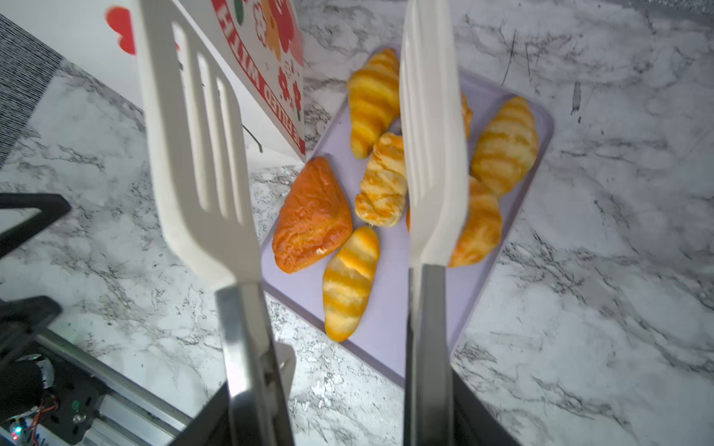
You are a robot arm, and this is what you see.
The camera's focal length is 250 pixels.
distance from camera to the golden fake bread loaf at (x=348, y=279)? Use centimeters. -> 29.1 cm
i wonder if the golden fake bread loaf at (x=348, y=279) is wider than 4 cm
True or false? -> True
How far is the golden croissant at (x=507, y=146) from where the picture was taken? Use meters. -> 0.286 m
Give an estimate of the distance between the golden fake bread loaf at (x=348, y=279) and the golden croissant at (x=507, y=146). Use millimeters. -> 233 mm
